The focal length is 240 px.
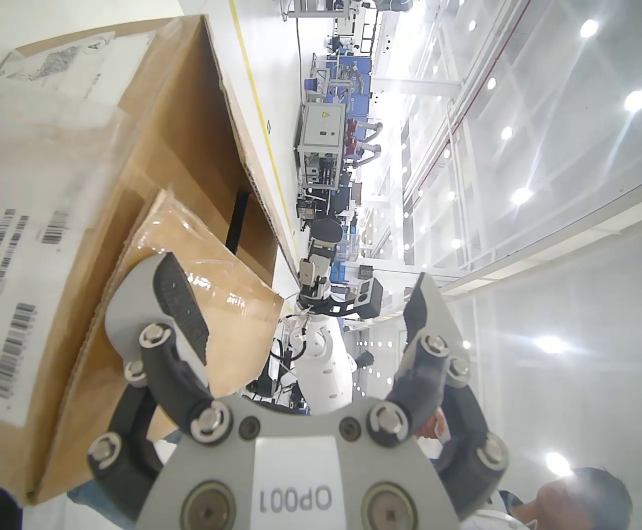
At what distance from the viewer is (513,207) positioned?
3833 millimetres

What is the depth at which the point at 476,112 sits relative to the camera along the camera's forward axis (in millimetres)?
4828

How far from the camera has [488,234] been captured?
432.5 centimetres

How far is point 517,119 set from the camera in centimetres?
374.4

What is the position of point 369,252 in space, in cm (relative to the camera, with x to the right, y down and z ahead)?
(188.9, -24.9, 697.7)

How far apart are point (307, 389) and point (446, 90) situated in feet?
23.570

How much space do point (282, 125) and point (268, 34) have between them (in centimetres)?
107.8

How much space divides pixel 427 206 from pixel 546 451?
17.403ft

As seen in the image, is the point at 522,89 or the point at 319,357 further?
the point at 522,89

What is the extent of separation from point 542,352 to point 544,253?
135.3 centimetres

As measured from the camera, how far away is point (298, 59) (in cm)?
375.1

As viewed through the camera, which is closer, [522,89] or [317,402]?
[317,402]

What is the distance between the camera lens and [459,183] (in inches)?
199.00

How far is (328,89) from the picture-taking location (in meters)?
4.937

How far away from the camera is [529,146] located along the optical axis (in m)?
3.539

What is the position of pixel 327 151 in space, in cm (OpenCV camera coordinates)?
(40.1, -192.6, 419.7)

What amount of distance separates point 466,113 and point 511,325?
4453 mm

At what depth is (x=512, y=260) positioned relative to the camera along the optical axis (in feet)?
11.305

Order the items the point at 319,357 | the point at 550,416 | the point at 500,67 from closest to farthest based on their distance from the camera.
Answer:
the point at 319,357 → the point at 550,416 → the point at 500,67

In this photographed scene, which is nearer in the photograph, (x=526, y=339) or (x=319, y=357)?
(x=319, y=357)

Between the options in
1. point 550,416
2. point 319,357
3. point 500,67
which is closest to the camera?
point 319,357

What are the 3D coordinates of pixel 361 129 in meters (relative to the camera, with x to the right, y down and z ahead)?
(1.120, -2.582, 4.648)

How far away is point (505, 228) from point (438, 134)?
9.596 feet
